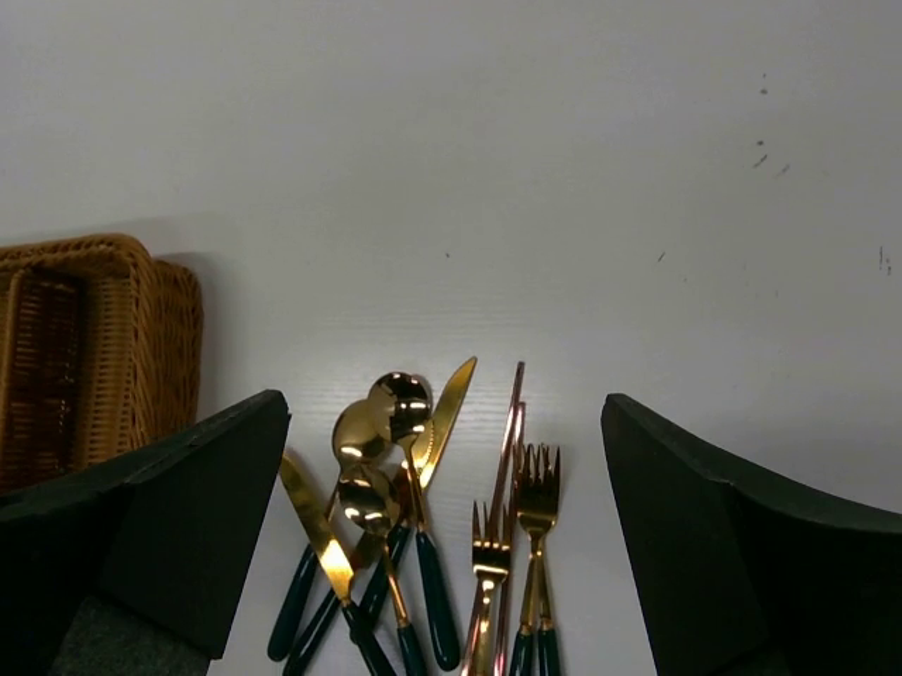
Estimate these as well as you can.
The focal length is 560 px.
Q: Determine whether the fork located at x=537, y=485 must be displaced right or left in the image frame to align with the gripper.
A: Left
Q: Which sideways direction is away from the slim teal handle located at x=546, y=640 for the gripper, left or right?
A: Left
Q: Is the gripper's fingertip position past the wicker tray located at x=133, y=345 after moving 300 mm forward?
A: Yes
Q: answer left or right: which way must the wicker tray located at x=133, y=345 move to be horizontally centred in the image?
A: Right
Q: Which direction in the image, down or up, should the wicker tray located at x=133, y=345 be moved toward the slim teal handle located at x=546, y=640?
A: Down
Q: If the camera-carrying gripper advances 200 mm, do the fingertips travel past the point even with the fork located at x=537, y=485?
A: Yes
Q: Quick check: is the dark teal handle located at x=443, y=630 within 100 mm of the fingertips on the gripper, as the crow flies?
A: No
